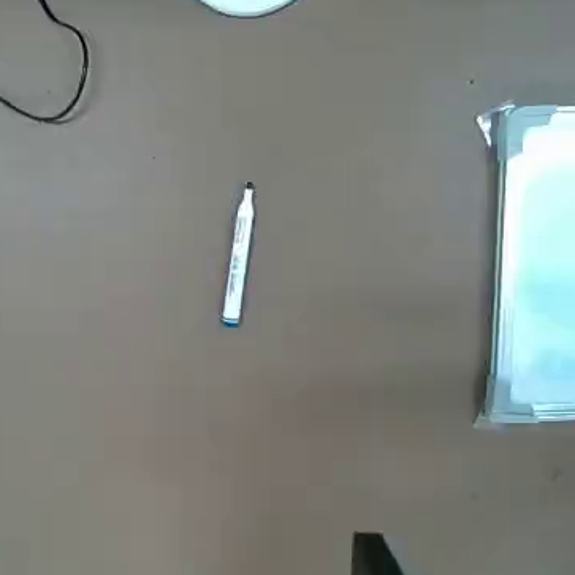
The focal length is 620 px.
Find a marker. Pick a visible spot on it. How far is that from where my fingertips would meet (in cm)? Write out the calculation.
Where the fingertips would meet: pixel (176, 542), depth ≈ 15.6 cm
Marker: pixel (246, 211), depth ≈ 58.2 cm
Forward = object depth - fingertip depth = 58.2 - 15.6 = 42.6 cm
Right of the fingertips ≈ 4.4 cm
Down from the fingertips ≈ -17.5 cm
Total distance = √(forward² + right² + down²) = √(42.6² + 4.4² + (-17.5)²) = 46.3 cm
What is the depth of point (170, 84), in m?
0.57
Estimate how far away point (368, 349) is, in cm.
60.6
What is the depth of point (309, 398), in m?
0.62
